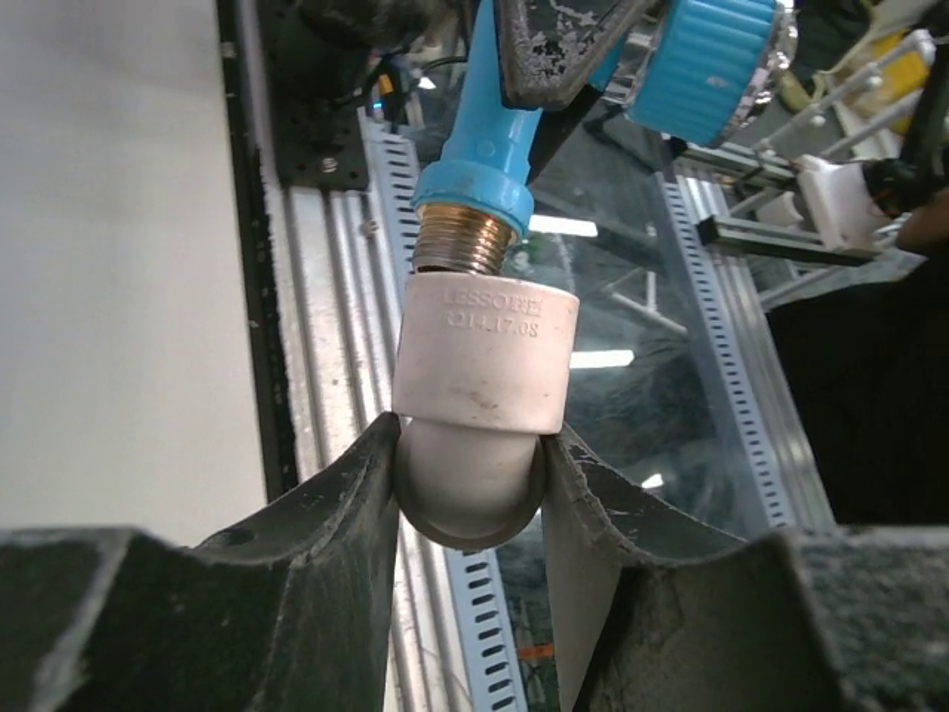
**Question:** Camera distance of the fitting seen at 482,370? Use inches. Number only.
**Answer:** 4.3

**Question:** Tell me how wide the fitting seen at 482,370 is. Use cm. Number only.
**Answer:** 3.5

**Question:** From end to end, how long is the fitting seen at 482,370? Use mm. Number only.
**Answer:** 57

